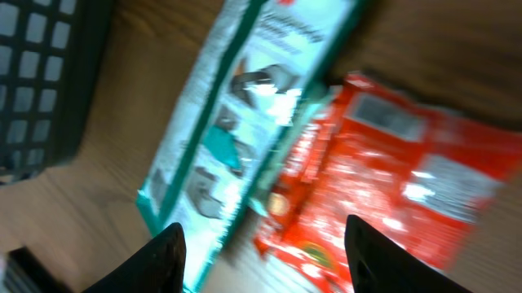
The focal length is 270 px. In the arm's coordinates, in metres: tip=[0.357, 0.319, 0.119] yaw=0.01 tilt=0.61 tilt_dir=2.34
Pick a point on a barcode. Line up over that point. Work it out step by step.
Barcode: at (378, 113)
Spot straight below the gripper: (321, 195)
Offset right in the picture ≈ 0.036 m
Offset up in the picture ≈ 0.056 m
Picture right, in the arm's axes = (cos(yaw), sin(yaw)) = (cos(0.01), sin(0.01)) = (1.000, 0.010)
Picture up, in the arm's axes = (-sin(yaw), cos(yaw)) = (-0.010, 1.000)
Move = offset right × picture right + offset up × picture up = 0.036 × (1.000, 0.010) + 0.056 × (-0.010, 1.000) = (0.035, 0.056) m
Target = tip + move = (0.357, 0.319) + (0.035, 0.056) = (0.392, 0.375) m
Distance to move = √(0.035² + 0.056²) = 0.066 m
Lined up before the move (within 0.02 m)? 0.066 ≥ 0.02, so no
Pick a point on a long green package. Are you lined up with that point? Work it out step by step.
Long green package: at (276, 37)
Spot straight below the gripper: (321, 195)
Offset right in the picture ≈ -0.024 m
Offset up in the picture ≈ 0.105 m
Picture right, in the arm's axes = (cos(yaw), sin(yaw)) = (cos(0.01), sin(0.01)) = (1.000, 0.010)
Picture up, in the arm's axes = (-sin(yaw), cos(yaw)) = (-0.010, 1.000)
Move = offset right × picture right + offset up × picture up = -0.024 × (1.000, 0.010) + 0.105 × (-0.010, 1.000) = (-0.025, 0.105) m
Target = tip + move = (0.357, 0.319) + (-0.025, 0.105) = (0.332, 0.424) m
Distance to move = √((-0.025)² + 0.105²) = 0.108 m
Lined up (within 0.02 m)? 0.108 ≥ 0.02, so no
